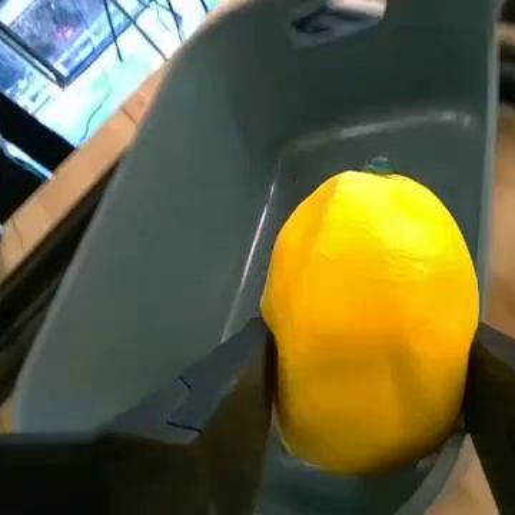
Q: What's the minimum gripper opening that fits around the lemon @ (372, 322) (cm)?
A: 4.3 cm
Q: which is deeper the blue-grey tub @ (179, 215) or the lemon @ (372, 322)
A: the blue-grey tub
